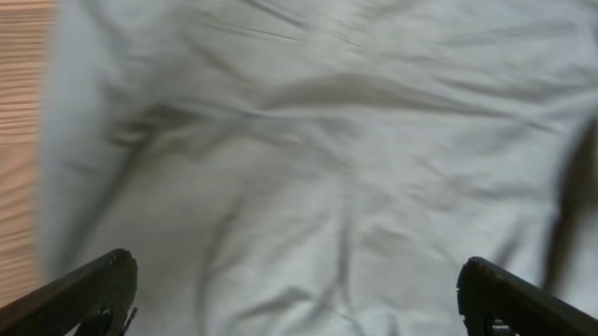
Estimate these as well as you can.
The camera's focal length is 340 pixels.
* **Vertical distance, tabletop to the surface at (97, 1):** 0 mm
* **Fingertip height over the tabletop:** 183 mm
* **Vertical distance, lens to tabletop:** 270 mm
